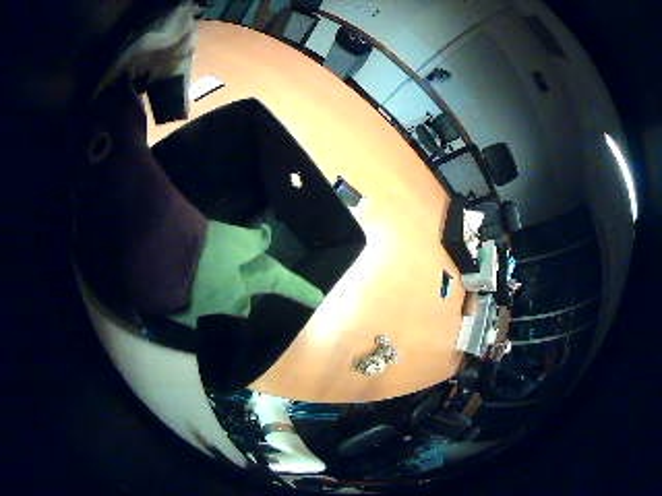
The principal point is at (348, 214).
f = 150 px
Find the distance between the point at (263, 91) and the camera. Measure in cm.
I'd estimate 50.5 centimeters.
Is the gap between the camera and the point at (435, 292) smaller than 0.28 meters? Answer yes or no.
No.
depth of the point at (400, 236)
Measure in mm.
The depth is 654 millimeters.
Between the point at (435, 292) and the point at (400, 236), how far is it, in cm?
Roughly 39.7 centimeters.
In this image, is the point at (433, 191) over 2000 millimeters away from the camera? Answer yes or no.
No.
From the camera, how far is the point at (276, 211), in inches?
Maybe 16.2 inches.
